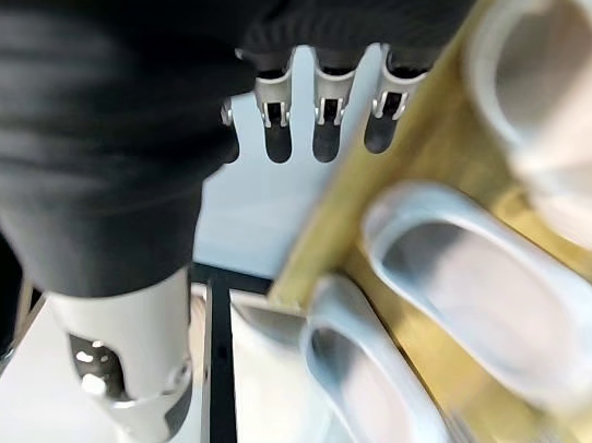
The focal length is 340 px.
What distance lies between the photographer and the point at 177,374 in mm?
76

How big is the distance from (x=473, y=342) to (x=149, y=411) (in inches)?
10.10

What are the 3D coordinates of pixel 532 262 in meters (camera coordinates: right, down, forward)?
(0.159, 0.028, 0.249)

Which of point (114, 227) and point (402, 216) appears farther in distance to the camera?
point (402, 216)

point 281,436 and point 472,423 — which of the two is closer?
point 472,423

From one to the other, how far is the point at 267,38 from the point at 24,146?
44mm

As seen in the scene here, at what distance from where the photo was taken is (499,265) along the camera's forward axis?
10.56 inches

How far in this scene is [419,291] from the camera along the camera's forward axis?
30.8 cm

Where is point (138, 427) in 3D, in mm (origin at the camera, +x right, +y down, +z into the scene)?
(-37, 48, 77)

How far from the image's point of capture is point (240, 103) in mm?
338

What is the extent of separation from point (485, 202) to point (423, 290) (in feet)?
0.327

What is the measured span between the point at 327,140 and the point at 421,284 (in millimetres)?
196

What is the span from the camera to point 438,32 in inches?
2.84

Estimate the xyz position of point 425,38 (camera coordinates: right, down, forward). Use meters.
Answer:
(0.026, -0.037, 0.074)

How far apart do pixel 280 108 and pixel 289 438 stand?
640 mm

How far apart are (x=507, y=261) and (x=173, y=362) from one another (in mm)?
263

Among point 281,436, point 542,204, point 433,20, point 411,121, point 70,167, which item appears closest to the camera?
point 70,167

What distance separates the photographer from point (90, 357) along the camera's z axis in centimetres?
6.3

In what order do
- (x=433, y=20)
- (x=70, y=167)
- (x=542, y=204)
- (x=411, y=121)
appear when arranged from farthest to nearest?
1. (x=411, y=121)
2. (x=542, y=204)
3. (x=433, y=20)
4. (x=70, y=167)

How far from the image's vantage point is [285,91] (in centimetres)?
13.6

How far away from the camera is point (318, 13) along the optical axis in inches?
2.35

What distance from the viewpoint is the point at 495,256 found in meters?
0.273

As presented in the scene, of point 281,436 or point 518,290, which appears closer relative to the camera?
point 518,290
